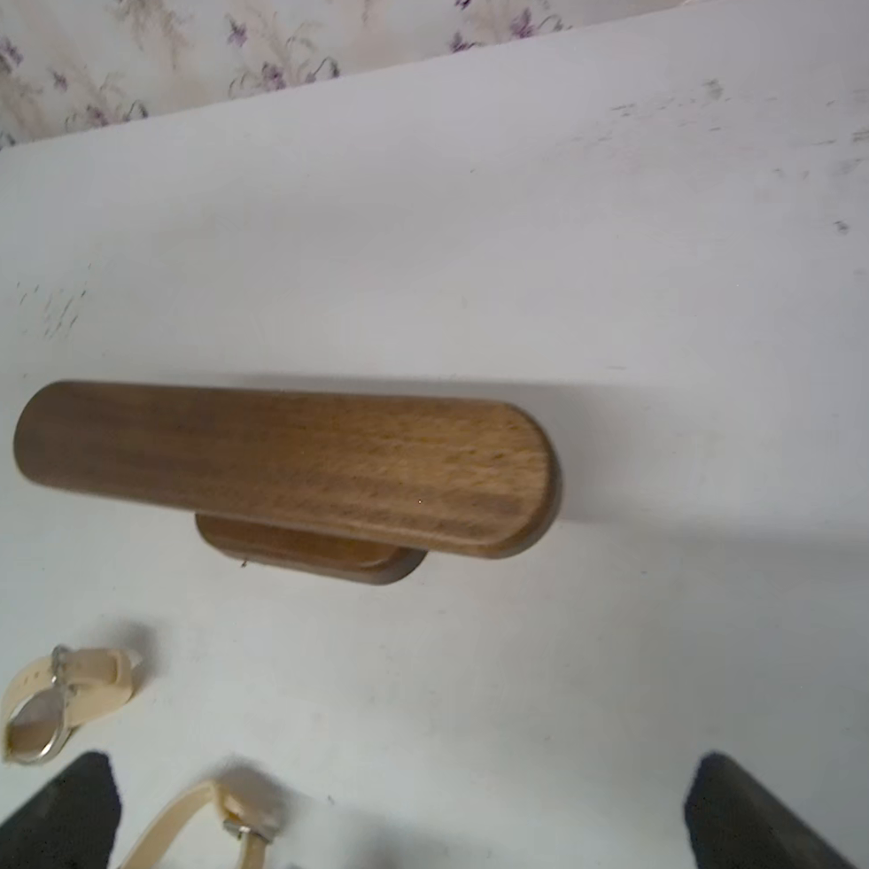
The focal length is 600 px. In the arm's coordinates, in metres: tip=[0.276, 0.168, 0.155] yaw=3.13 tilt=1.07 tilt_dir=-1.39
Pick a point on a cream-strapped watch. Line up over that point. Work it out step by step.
Cream-strapped watch: at (69, 688)
Spot straight below the gripper: (532, 832)
Error right in the image ≈ -0.203 m
Error up in the image ≈ 0.052 m
Image right, in the arm's axes = (cos(yaw), sin(yaw)) = (cos(3.13), sin(3.13)) = (-1.000, 0.012)
Image up, in the arm's axes = (-sin(yaw), cos(yaw)) = (-0.012, -1.000)
Move = error right * image right + error up * image up = -0.203 * (-1.000, 0.012) + 0.052 * (-0.012, -1.000) = (0.202, -0.054) m
Target = tip + move = (0.276, 0.168) + (0.202, -0.054) = (0.478, 0.114) m
Length of the move = sqrt(0.202^2 + (-0.054)^2) = 0.209 m
Already lined up (within 0.02 m)? 0.209 >= 0.02, so no
